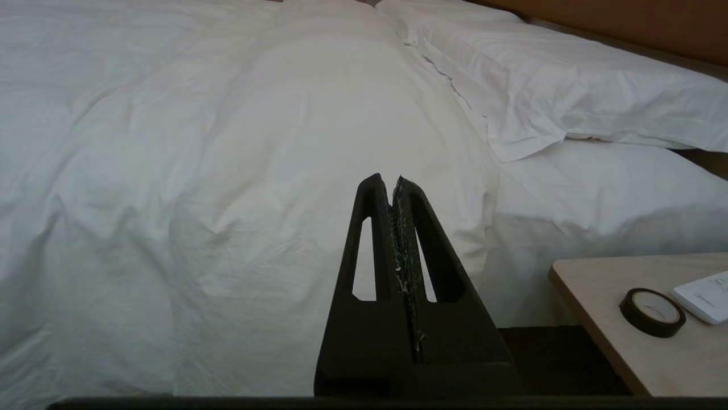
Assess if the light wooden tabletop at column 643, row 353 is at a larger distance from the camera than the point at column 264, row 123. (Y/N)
N

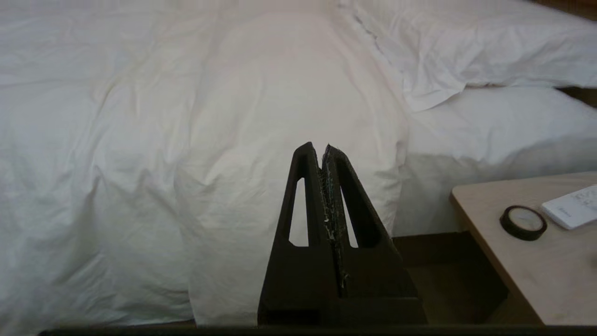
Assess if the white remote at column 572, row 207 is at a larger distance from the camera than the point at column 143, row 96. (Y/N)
N

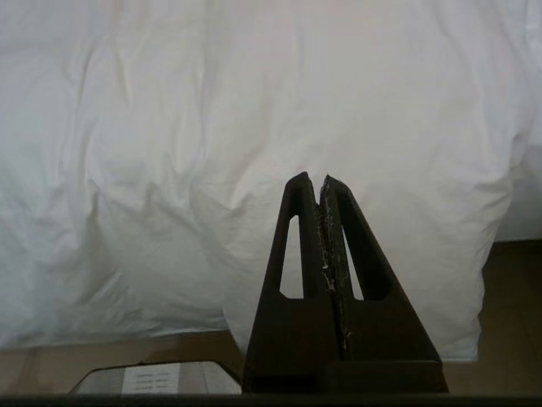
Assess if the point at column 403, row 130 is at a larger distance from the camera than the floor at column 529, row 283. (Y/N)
N

